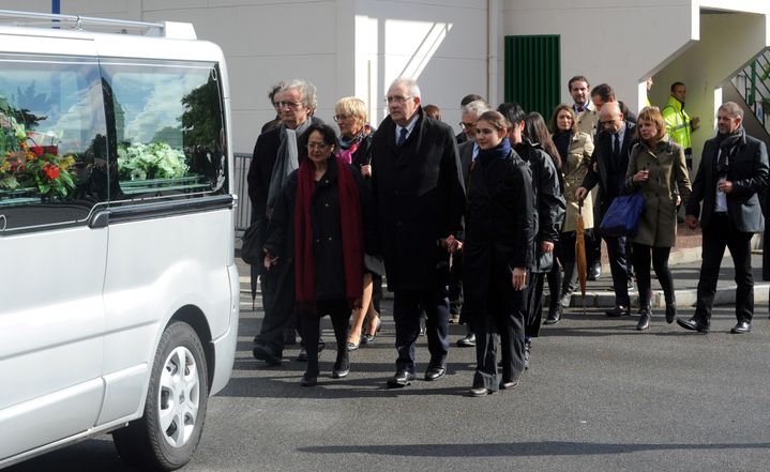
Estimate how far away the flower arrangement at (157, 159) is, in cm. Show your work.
Opposite edges: (117, 162), (186, 160)
True size ≈ 33.0 cm
Size in the image = sqrt((186 - 117)^2 + (162 - 160)^2) = 69 px
Focal length ≈ 1420 px
Distance from the camera = focal length * true size / size in the image = 1420 * 33.0 / 69 = 679.1 cm
